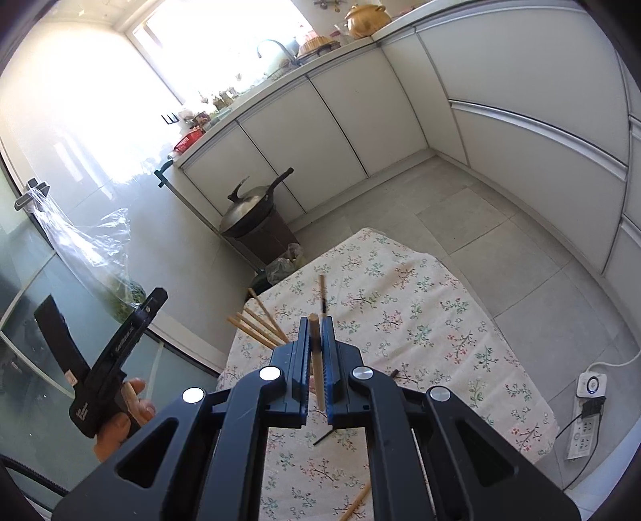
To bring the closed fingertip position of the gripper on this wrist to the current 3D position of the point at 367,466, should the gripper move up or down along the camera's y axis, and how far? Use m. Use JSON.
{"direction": "down", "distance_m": 0.273}

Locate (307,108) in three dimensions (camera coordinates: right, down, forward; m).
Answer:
(-0.042, -0.750, 1.011)

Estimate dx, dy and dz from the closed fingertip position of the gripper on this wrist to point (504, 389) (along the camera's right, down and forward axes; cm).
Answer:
(27.2, 14.4, 11.7)

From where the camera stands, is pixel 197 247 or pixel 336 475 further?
pixel 197 247

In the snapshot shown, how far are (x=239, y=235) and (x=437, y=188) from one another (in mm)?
954

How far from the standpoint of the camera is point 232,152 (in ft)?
3.63

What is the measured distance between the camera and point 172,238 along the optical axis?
2.888 ft

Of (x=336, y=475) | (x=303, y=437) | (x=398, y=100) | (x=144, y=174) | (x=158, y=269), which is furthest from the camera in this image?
(x=398, y=100)

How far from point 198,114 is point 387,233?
152.7 cm

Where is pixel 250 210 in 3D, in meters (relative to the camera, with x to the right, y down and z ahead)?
(-0.276, -0.231, 0.999)

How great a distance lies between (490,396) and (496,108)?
2.418 feet

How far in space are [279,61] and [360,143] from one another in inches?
29.96

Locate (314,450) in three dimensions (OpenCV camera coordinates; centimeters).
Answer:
(-0.4, 32.3, 34.2)

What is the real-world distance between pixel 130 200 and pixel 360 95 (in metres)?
1.11

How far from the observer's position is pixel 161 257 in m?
0.78

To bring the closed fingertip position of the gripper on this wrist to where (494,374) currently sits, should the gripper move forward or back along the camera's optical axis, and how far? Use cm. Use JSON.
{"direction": "forward", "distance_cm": 14.3}

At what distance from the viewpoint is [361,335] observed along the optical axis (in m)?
0.47

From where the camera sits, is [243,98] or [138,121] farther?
[243,98]

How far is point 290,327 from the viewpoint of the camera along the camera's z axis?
57.9 centimetres

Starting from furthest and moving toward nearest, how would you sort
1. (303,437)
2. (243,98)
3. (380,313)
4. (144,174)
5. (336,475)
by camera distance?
(243,98) > (144,174) > (380,313) > (303,437) > (336,475)

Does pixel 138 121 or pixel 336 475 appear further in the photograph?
pixel 138 121

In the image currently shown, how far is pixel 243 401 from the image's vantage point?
0.07 metres

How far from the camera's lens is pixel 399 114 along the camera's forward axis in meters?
1.05

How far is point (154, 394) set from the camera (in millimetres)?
418

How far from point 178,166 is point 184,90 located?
2.832 ft

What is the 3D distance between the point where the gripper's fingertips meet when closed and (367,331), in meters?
0.36

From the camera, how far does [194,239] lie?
1.02 meters
